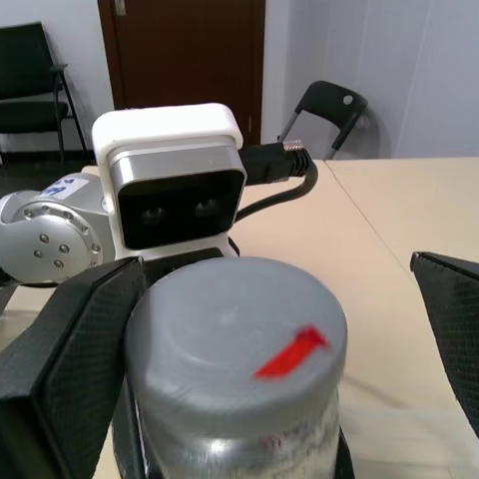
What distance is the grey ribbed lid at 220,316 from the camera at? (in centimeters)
The depth is 8.1 cm.

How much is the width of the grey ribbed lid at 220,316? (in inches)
It's about 1.7 in across.

